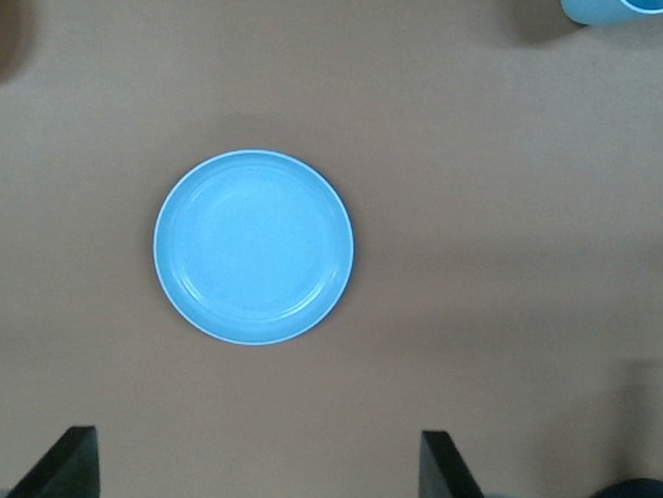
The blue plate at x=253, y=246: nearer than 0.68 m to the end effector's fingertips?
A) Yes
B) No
A)

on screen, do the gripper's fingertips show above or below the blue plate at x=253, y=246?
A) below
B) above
A)

